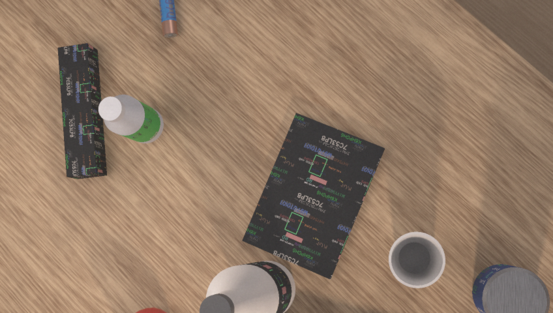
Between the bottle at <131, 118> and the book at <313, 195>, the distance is 10.2 in.
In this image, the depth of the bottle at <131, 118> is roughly 36.2 in.
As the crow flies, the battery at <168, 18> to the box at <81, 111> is 7.0 in.
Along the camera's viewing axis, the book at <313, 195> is 38.2 in out.
